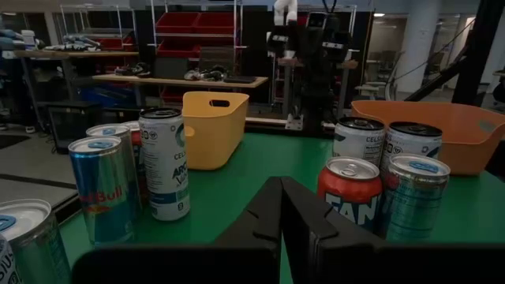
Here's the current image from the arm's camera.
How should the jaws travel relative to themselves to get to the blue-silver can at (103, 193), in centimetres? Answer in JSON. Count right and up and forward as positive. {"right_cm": -17.9, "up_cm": -9.3, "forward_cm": 15.0}
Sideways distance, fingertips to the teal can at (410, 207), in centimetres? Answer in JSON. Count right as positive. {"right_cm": 13.9}
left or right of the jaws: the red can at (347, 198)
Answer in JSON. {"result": "right"}
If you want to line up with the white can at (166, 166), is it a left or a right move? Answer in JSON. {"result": "left"}
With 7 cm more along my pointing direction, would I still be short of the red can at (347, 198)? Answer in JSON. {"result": true}
